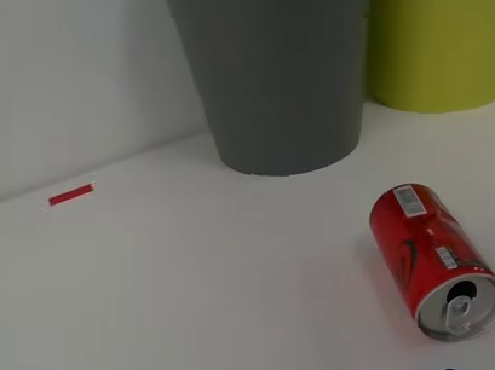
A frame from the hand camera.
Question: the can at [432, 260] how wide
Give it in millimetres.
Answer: It's about 50 mm across.

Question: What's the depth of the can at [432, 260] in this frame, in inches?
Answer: About 10.7 in.

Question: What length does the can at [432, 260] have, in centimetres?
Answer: Around 11.2 cm, longest side.

